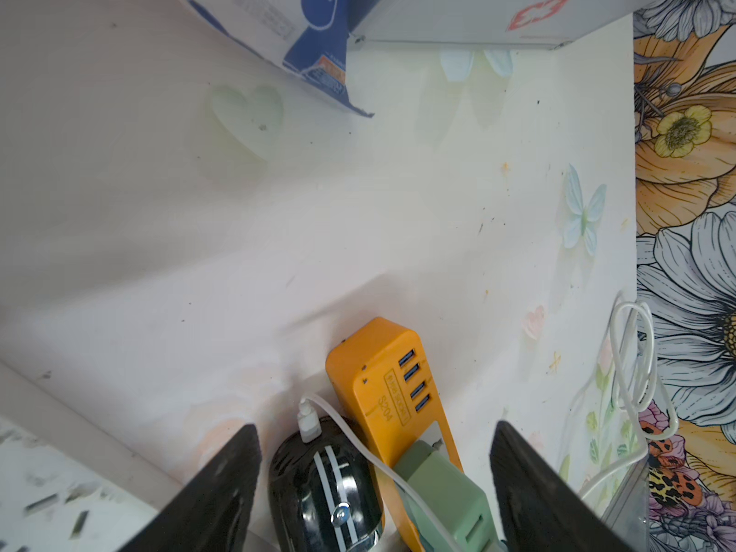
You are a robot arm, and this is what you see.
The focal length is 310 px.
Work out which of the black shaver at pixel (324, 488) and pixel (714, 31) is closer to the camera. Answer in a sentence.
The black shaver at pixel (324, 488) and pixel (714, 31) differ in depth, and the closer of them is the black shaver at pixel (324, 488).

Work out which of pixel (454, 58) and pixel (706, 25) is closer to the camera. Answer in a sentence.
Pixel (454, 58) and pixel (706, 25) differ in depth, and the closer of them is pixel (454, 58).

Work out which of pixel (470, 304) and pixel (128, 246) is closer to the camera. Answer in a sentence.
Pixel (470, 304) and pixel (128, 246) differ in depth, and the closer of them is pixel (128, 246).

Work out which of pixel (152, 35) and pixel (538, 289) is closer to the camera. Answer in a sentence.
Pixel (152, 35) and pixel (538, 289) differ in depth, and the closer of them is pixel (152, 35).

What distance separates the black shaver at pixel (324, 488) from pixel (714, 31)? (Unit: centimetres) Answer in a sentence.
The distance from the black shaver at pixel (324, 488) to pixel (714, 31) is 62.1 centimeters.

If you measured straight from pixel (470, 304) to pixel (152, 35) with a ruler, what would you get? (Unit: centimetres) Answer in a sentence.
Going straight from pixel (470, 304) to pixel (152, 35) covers 24.0 centimeters.

